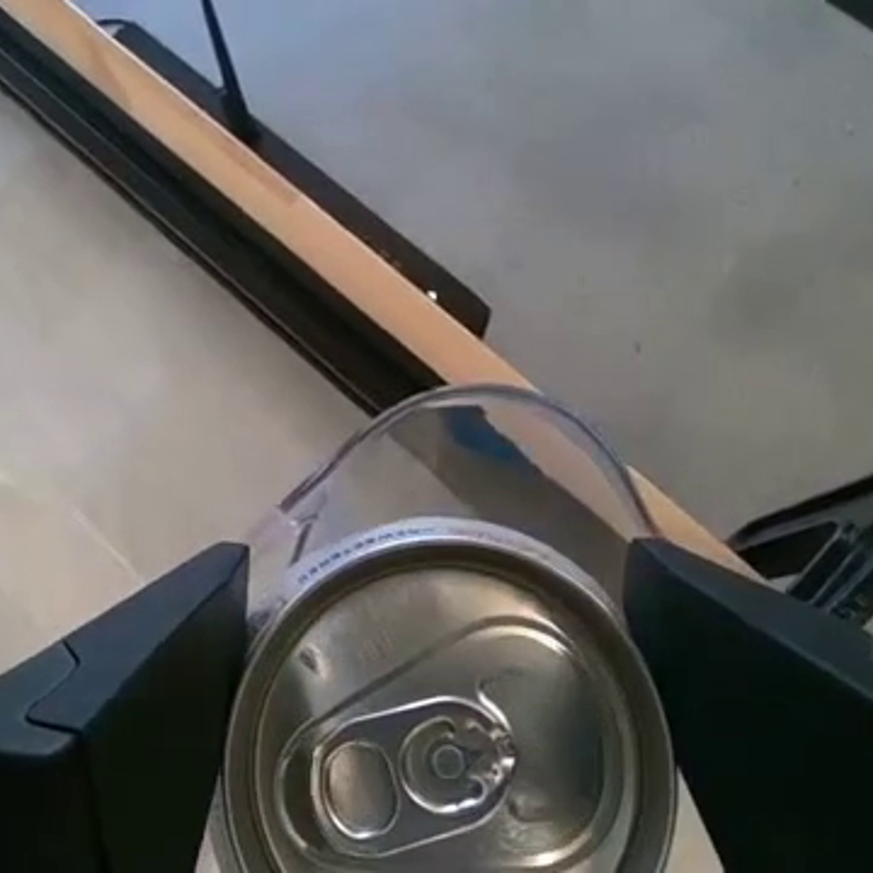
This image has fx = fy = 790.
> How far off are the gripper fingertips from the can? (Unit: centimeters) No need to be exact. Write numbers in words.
two centimetres
